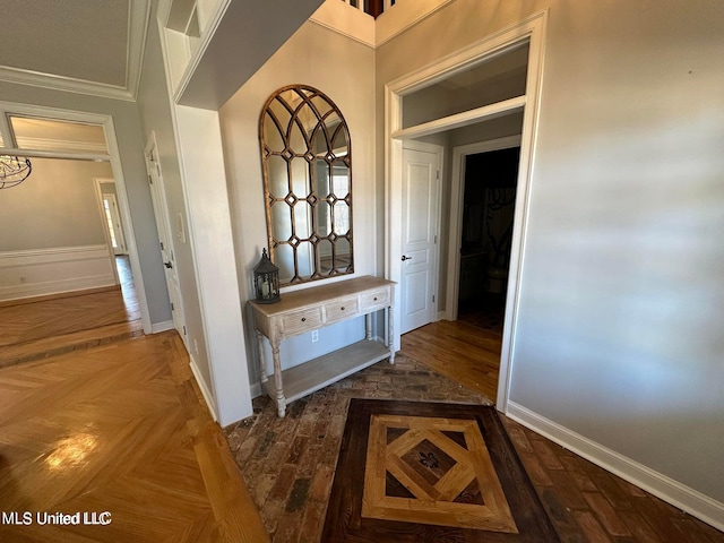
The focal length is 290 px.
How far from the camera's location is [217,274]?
5.94ft

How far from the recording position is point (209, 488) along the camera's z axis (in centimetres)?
158

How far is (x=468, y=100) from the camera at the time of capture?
299cm

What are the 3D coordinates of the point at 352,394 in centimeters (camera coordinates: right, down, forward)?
(-8, 100, 235)

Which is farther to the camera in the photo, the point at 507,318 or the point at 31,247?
the point at 31,247

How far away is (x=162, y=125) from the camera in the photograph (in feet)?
6.57

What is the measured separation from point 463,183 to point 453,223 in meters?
0.48

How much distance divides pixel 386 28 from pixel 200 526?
3.57m

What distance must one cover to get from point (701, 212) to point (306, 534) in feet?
7.42

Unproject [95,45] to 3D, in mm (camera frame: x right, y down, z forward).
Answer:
(-2028, -1718, 2195)

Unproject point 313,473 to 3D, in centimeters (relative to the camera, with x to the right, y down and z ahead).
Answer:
(-28, 116, 166)

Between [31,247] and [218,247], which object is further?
[31,247]

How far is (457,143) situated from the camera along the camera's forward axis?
3.28 meters

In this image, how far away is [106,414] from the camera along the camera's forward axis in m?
2.16

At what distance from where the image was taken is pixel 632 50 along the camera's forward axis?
1318 millimetres

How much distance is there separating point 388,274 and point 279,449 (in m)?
1.69

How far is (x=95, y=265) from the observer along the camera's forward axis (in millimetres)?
5500

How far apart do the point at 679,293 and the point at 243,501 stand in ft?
7.70

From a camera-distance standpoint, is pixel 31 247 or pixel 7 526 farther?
pixel 31 247

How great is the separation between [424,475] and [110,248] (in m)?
6.83

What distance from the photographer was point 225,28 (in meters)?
0.92

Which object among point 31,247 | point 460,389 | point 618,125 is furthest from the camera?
point 31,247

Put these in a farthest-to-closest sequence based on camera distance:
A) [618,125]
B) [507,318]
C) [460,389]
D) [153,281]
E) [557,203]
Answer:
[153,281], [460,389], [507,318], [557,203], [618,125]
